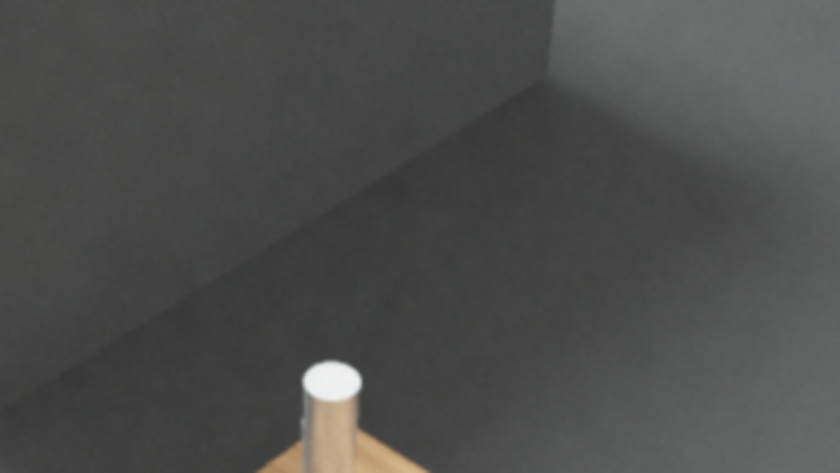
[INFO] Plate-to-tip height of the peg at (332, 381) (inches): 1.1 inches
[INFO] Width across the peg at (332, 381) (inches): 0.3 inches
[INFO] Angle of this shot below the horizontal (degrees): 36 degrees
